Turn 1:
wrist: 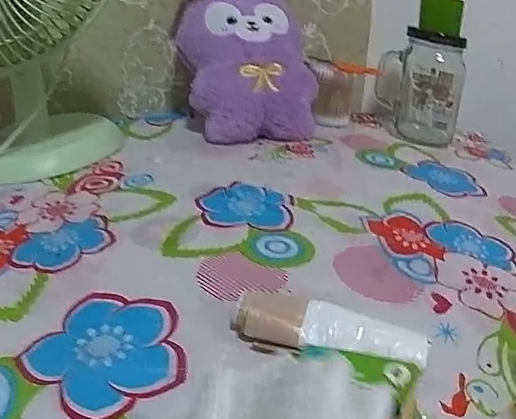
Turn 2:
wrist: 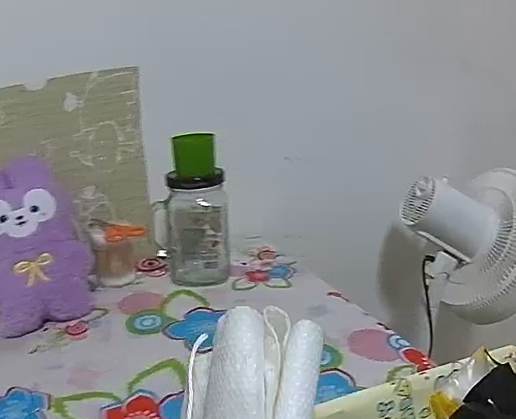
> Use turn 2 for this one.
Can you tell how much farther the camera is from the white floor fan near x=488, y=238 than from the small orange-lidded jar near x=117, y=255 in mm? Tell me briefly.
By about 164mm.
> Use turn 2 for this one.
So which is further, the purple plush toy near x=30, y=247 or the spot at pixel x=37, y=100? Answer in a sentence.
The spot at pixel x=37, y=100 sits farther back.
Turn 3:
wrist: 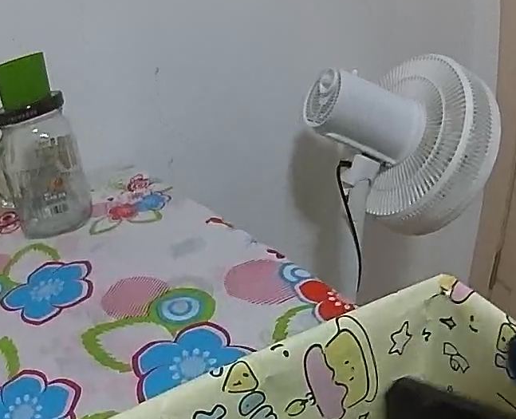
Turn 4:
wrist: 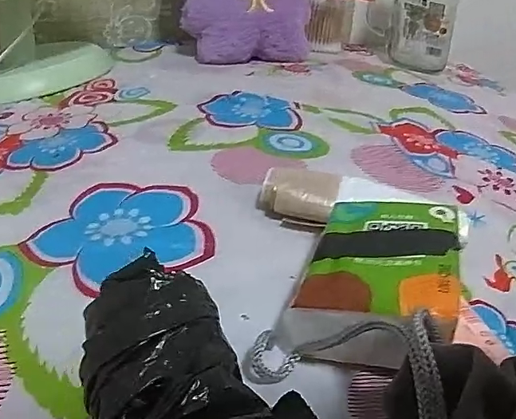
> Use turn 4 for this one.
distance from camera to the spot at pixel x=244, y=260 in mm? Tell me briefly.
Estimated at 203mm.
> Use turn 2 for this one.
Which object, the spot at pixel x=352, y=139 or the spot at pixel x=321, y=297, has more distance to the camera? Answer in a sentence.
The spot at pixel x=352, y=139 is the more distant one.
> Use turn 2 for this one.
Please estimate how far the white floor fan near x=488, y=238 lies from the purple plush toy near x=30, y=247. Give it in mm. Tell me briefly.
Roughly 698mm.
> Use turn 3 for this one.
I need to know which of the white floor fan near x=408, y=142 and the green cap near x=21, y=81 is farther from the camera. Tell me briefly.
The white floor fan.
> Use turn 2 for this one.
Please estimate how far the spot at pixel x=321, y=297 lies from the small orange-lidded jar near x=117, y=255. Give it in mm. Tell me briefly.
About 262mm apart.
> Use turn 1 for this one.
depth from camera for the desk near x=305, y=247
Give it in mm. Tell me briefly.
Close to 327mm.
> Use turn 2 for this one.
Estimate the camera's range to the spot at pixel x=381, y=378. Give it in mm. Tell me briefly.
Roughly 423mm.
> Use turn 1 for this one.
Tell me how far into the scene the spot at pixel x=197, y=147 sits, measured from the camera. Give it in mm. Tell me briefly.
505mm from the camera.
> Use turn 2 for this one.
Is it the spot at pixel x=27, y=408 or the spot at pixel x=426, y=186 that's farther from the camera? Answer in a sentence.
The spot at pixel x=426, y=186 is more distant.
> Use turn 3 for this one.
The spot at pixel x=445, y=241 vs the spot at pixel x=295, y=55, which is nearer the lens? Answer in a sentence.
The spot at pixel x=295, y=55 is nearer.
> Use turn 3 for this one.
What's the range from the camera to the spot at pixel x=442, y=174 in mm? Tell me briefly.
Roughly 634mm from the viewpoint.
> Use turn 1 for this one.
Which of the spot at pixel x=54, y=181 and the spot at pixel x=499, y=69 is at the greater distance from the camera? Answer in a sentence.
I think the spot at pixel x=499, y=69.
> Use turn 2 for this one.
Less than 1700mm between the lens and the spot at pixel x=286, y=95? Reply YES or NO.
YES.
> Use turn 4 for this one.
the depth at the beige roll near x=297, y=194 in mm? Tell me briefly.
About 226mm.
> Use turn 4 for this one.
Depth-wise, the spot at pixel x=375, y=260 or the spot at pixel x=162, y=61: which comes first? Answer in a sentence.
The spot at pixel x=375, y=260 is the nearer one.
